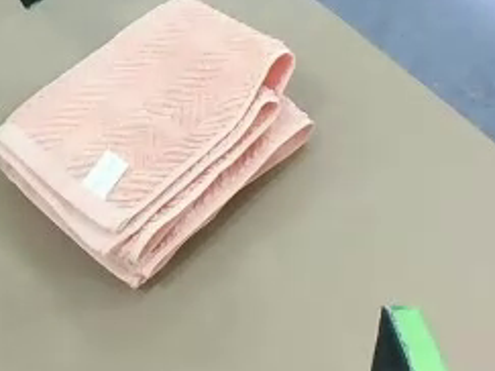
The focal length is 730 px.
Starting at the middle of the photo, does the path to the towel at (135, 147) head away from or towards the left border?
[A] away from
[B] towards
[B]
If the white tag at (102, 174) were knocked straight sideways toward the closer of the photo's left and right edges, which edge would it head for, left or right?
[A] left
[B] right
[A]
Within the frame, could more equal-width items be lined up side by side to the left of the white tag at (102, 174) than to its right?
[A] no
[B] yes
[A]
